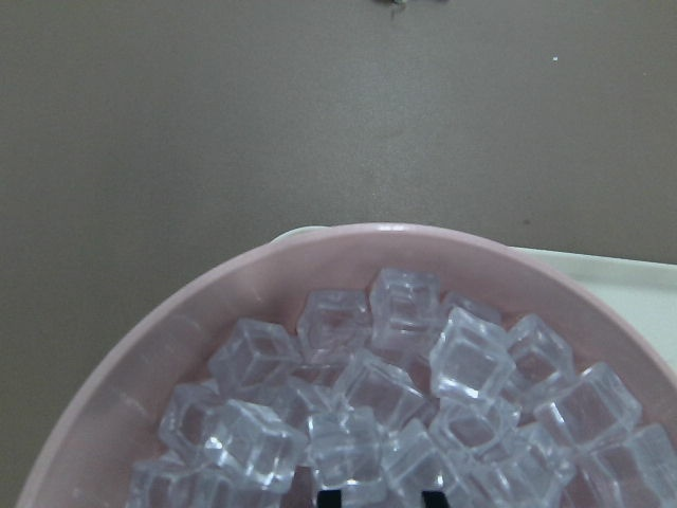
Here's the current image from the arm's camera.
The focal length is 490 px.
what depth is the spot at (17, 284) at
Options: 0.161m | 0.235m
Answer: 0.235m
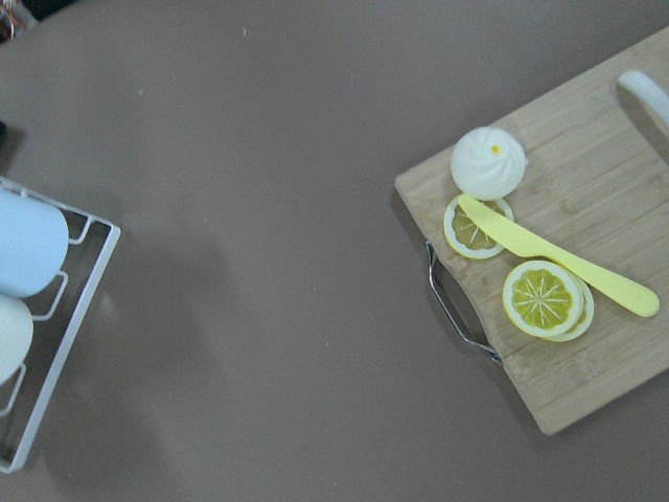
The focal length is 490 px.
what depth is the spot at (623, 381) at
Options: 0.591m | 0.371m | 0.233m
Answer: 0.371m
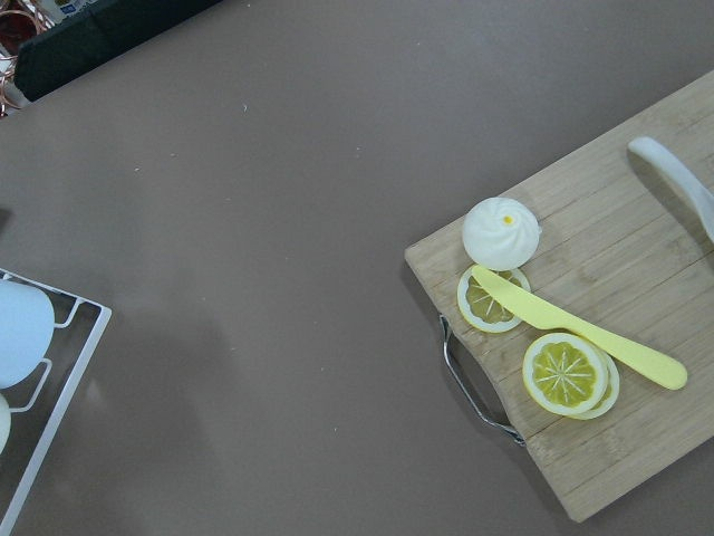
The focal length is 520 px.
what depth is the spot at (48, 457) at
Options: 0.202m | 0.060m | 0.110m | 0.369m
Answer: 0.369m
